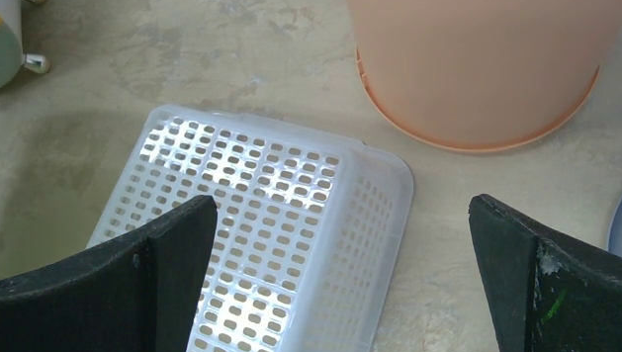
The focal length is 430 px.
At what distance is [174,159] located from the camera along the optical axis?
1.178 feet

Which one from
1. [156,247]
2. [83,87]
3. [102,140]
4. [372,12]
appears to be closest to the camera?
[156,247]

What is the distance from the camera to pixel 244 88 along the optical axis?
1.604ft

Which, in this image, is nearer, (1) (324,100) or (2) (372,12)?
(2) (372,12)

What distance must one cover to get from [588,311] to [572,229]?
0.33 m

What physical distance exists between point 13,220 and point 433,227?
0.47 meters

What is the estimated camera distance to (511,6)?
217 mm

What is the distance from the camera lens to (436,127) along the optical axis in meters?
0.37

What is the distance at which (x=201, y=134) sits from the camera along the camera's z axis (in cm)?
36.0

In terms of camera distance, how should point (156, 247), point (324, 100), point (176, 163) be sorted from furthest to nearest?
point (324, 100) > point (176, 163) > point (156, 247)

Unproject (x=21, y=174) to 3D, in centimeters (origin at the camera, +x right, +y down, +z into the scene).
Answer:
(-34.6, -0.3, 53.6)

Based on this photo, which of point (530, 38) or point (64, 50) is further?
point (64, 50)

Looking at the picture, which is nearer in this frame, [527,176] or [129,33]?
[527,176]

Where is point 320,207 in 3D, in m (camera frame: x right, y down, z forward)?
(0.008, 0.023, 0.317)

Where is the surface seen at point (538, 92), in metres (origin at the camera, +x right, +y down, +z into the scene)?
(0.170, -0.062, 0.303)

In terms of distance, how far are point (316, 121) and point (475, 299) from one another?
231mm

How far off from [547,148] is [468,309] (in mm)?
165

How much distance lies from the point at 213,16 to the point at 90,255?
0.50 m

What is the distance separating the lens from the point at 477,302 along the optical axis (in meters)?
0.36

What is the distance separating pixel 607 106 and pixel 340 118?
25.7cm

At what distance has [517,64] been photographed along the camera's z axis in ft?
0.87

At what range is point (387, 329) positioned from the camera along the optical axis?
37.1cm

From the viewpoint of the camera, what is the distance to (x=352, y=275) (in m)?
0.34
